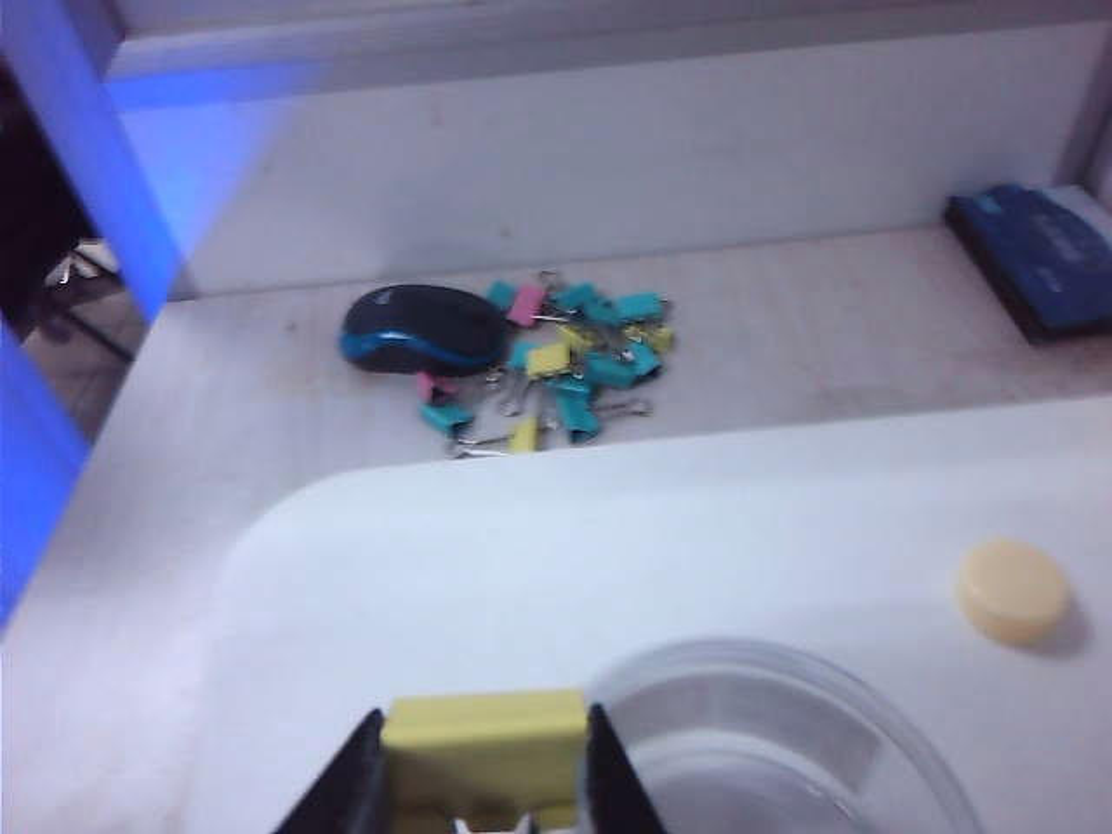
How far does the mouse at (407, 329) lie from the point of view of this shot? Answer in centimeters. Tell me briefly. The range from the camera to the mouse at (407, 329) is 44.2 centimeters.
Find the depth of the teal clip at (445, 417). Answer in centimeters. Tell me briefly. The distance between the lens and the teal clip at (445, 417) is 42.5 centimeters.
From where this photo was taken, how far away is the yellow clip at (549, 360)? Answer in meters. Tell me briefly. The camera sees the yellow clip at (549, 360) at a depth of 0.435 meters.
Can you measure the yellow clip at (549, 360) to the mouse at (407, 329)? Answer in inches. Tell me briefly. Between the yellow clip at (549, 360) and the mouse at (407, 329), the distance is 3.2 inches.
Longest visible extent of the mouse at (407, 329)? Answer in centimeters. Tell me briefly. The real-world length of the mouse at (407, 329) comes to approximately 9.4 centimeters.
